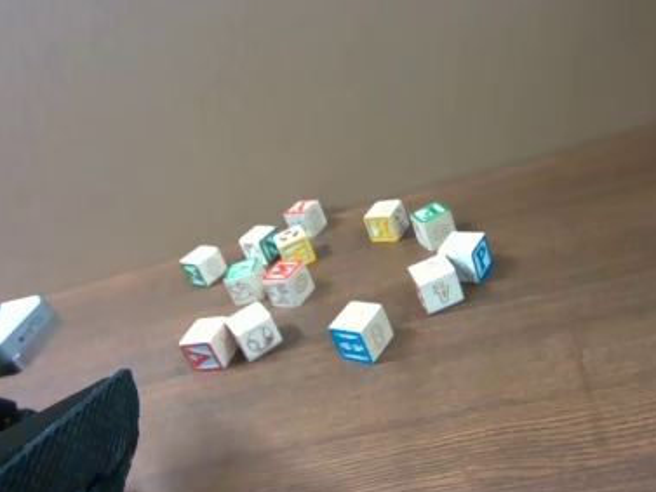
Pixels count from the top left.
Need depth of the cream picture cube at pixel [251, 324] from the camera. [cm]
It's 43.6 cm away.
Check: the cream picture cube at pixel [251, 324] lies to the left of the end effector? (yes/no)
yes
